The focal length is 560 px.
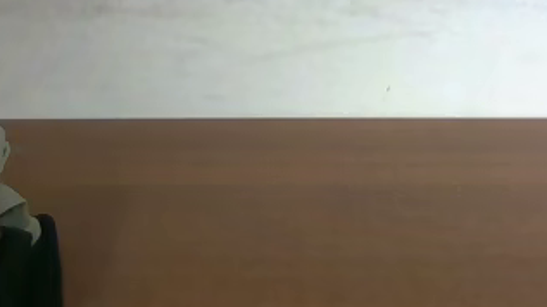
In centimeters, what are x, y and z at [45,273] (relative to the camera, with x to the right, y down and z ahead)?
(-14.9, 7.9, 35.5)

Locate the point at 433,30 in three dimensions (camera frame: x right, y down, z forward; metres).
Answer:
(0.163, -0.125, 0.593)

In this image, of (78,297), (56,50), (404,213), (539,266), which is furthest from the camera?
(56,50)

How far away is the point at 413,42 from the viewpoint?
598mm

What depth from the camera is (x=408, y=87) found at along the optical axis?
61.9cm

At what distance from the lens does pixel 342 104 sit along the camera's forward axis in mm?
626

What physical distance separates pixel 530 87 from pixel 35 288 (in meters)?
0.536

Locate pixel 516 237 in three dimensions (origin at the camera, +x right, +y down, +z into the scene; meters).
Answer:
(0.184, 0.064, 0.432)

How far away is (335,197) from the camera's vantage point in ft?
1.572

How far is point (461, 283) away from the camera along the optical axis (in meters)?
0.382

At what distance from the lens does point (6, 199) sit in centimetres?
35.1

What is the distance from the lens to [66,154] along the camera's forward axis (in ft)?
1.786

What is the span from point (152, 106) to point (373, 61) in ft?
0.798

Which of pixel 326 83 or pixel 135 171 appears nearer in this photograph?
pixel 135 171

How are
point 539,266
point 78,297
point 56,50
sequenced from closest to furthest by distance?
point 78,297, point 539,266, point 56,50

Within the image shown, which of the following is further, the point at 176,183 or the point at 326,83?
the point at 326,83

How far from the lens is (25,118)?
0.621 m

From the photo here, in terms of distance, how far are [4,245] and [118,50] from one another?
30.0 centimetres

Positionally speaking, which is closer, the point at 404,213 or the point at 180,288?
the point at 180,288

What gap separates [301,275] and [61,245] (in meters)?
0.180

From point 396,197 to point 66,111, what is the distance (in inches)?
14.67

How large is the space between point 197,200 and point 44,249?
139mm

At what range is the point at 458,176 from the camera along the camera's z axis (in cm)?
51.7
